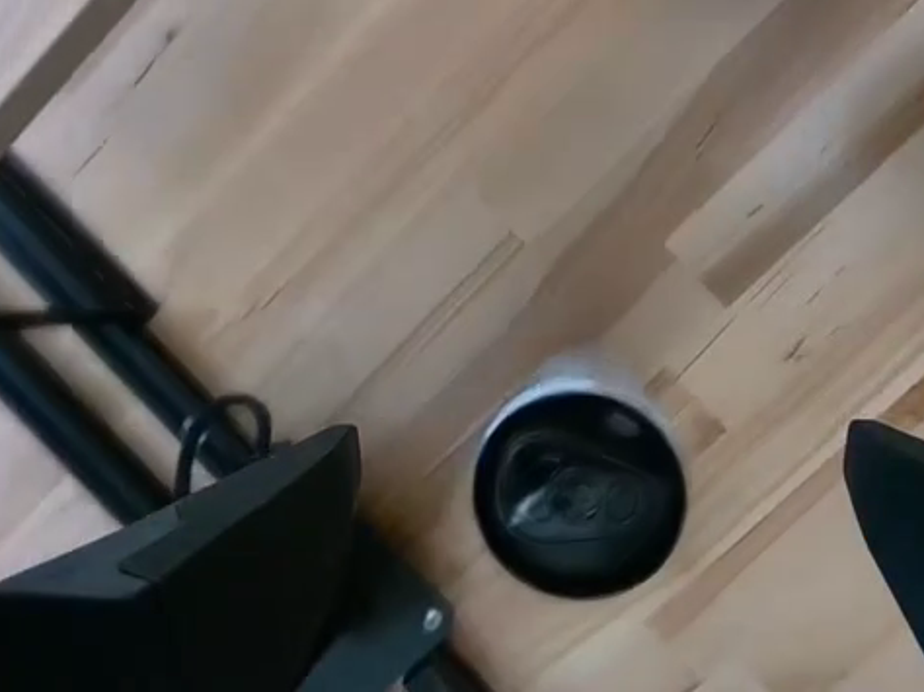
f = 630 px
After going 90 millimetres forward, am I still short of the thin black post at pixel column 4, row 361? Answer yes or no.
yes
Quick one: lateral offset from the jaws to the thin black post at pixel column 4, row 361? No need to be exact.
Roughly 284 millimetres left for the thin black post at pixel column 4, row 361.
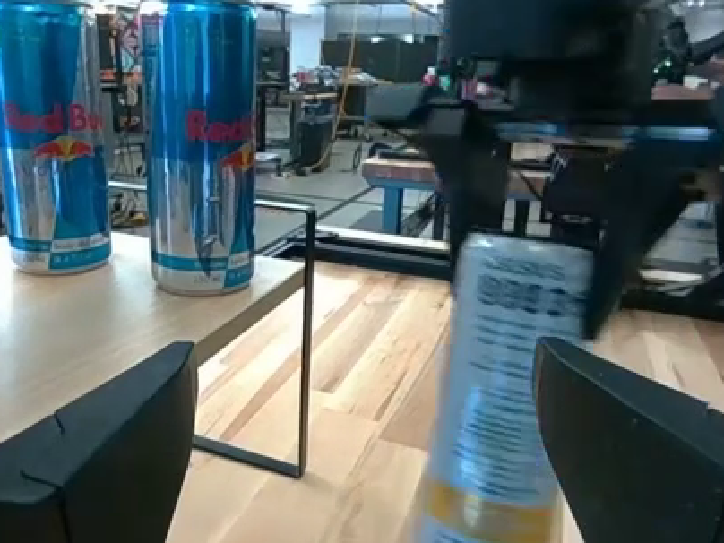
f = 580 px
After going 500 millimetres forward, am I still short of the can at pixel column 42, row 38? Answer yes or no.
no
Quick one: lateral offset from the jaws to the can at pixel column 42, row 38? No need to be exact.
Roughly 139 millimetres left for the can at pixel column 42, row 38.
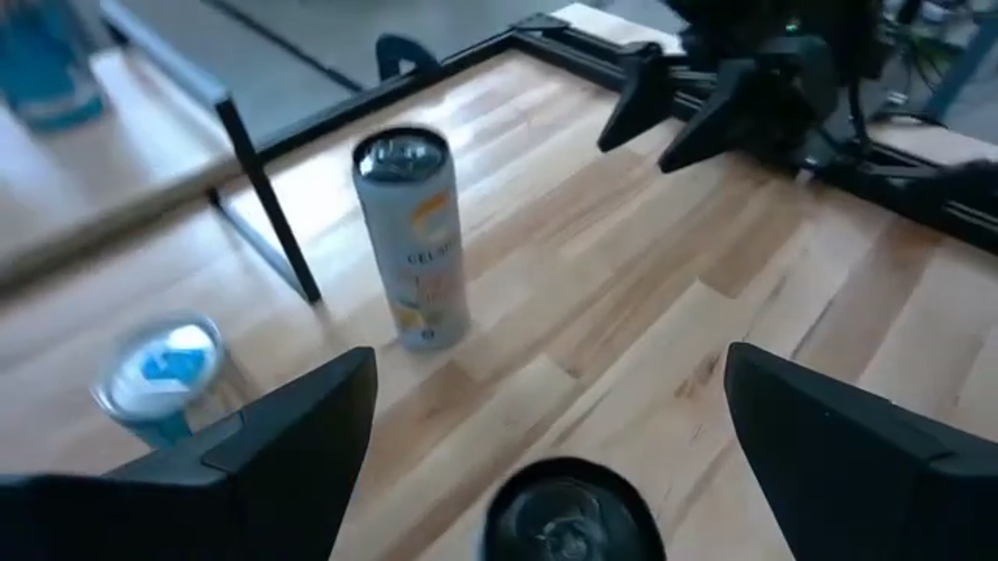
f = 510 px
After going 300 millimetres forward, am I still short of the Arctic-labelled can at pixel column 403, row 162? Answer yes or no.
no
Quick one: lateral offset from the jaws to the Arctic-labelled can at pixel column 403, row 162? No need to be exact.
Roughly 65 millimetres left for the Arctic-labelled can at pixel column 403, row 162.
